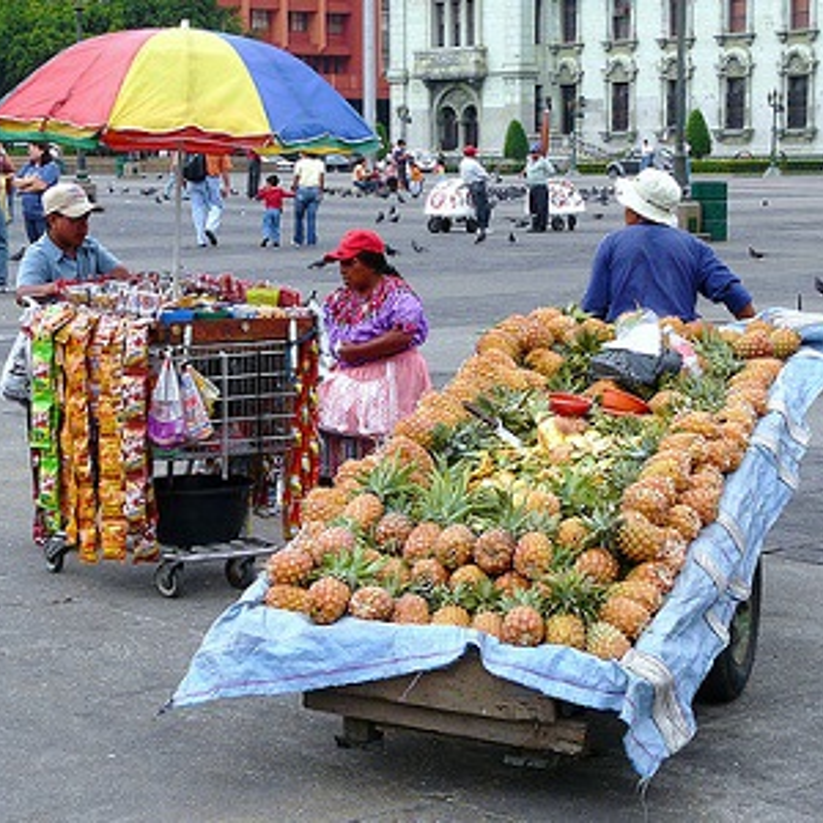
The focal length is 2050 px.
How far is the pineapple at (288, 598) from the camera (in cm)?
611.7
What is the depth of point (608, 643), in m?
5.75
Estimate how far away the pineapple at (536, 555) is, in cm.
606.6
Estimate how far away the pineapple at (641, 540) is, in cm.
614.8
